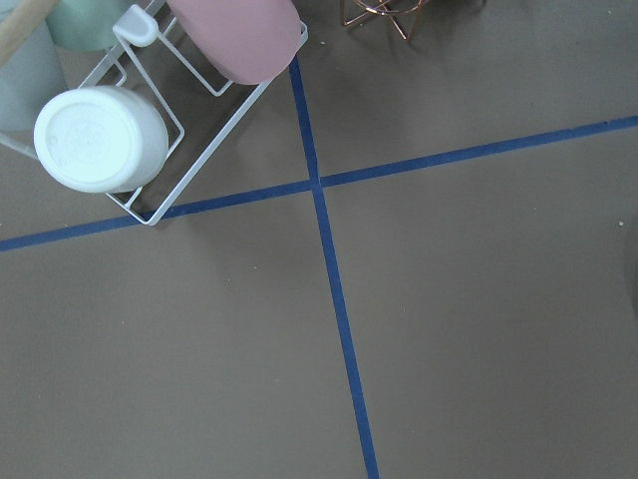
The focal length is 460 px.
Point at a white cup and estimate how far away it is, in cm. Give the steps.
Pixel: (101, 137)
Endpoints: (101, 86), (101, 192)
Size in the image = 192 - 86 = 106 px
Real size ~ 6.3 cm
Distance = focal length * real size / size in the image = 460 * 6.3 / 106 = 27.3 cm
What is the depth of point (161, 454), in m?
0.415
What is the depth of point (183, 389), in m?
0.422
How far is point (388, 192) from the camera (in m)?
0.437
